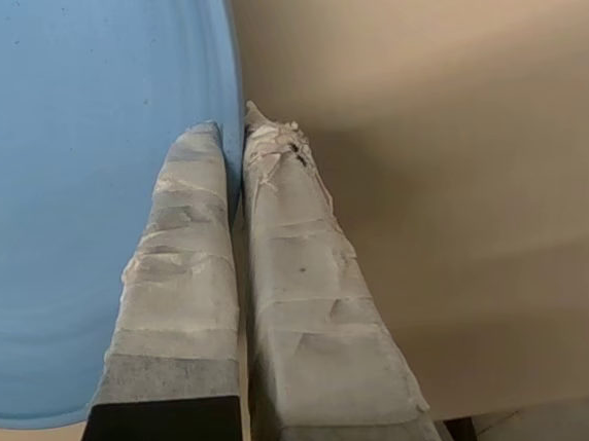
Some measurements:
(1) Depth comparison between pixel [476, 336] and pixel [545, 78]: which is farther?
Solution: pixel [476, 336]
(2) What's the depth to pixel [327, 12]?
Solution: 16.4 centimeters
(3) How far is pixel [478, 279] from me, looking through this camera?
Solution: 18.4 centimeters
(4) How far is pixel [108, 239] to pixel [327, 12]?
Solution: 8.0 centimeters
